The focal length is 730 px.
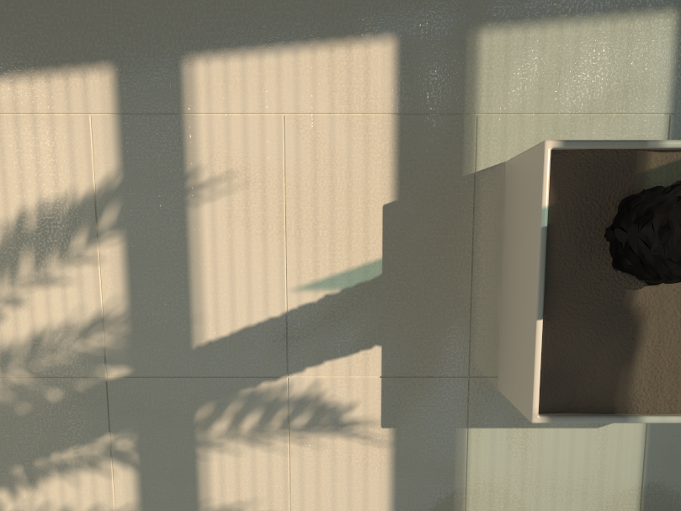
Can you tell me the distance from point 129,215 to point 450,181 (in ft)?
4.60

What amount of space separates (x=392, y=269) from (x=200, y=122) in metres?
1.03

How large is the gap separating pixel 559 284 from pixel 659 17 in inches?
52.7

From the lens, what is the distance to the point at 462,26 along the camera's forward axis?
3.25m

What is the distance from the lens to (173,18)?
3268mm

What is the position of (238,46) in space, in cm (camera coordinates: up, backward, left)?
(86, -327, 42)

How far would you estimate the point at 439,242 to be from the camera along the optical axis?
3.26m

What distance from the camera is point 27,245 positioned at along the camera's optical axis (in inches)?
130

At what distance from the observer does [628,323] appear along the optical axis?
2.65 m

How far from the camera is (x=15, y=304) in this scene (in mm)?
3295

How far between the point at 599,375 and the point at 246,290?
5.03ft

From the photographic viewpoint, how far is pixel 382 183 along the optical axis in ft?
10.7

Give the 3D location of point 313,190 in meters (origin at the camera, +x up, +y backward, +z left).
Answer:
(0.27, -3.27, 0.12)

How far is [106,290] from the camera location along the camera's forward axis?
329 cm

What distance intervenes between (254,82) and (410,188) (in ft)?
2.60

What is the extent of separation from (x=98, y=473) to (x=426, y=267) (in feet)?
5.82

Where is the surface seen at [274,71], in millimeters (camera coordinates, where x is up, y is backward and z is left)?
(756, -3263, 274)

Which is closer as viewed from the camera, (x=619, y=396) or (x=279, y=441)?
(x=619, y=396)

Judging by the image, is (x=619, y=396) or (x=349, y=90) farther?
(x=349, y=90)

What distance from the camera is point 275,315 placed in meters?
3.28
